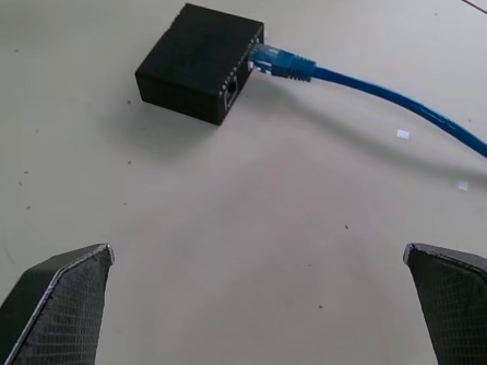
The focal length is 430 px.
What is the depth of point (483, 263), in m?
0.077
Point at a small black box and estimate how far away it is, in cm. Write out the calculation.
Location: (193, 73)
Opposite edges: (154, 46), (248, 76)
Apparent span = sqrt((248 - 154)**2 + (76 - 46)**2) = 99 px
Real span ~ 4.8 cm
Distance = focal length * real span / apparent span = 430 * 4.8 / 99 = 20.8 cm
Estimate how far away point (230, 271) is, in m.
0.167
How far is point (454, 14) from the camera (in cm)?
24.1
